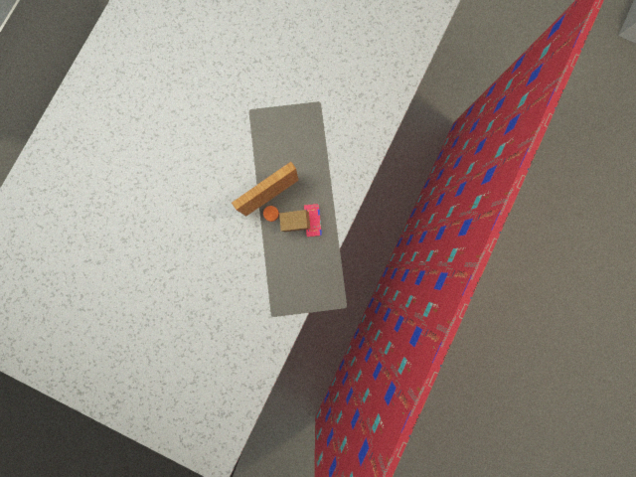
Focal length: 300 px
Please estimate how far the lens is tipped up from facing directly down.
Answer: Around 4°
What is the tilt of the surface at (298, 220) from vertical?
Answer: Around 77°
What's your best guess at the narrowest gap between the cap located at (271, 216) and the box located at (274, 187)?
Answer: Around 1.5 cm
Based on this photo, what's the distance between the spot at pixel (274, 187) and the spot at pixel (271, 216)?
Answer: Around 9.9 cm
